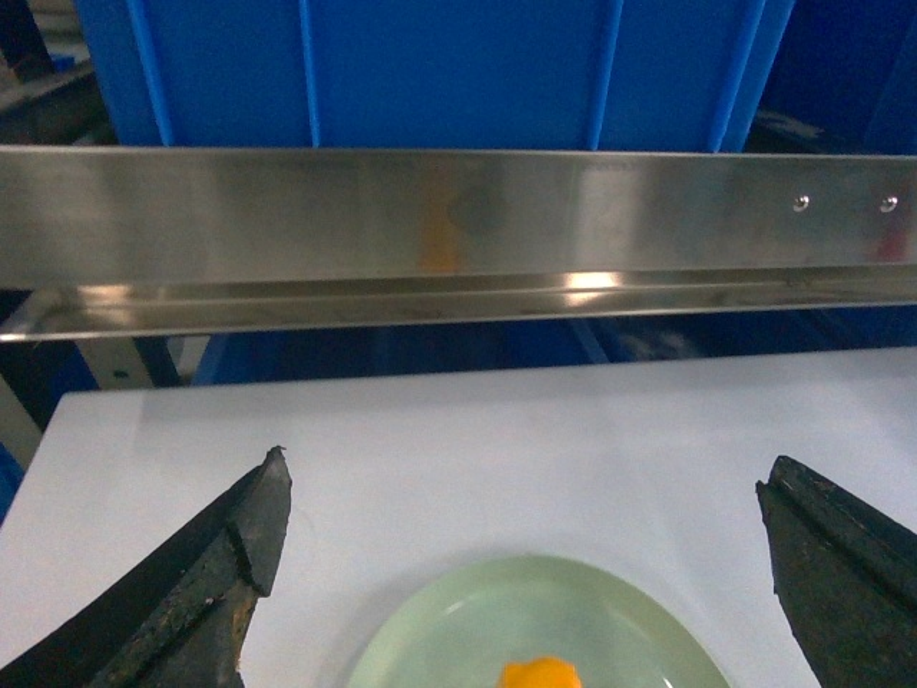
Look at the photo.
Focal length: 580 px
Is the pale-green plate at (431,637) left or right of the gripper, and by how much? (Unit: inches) left by 1.0 in
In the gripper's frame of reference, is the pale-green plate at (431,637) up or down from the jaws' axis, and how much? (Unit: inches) down by 7.4 in
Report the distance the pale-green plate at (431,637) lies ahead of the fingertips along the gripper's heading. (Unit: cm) 9.6 cm
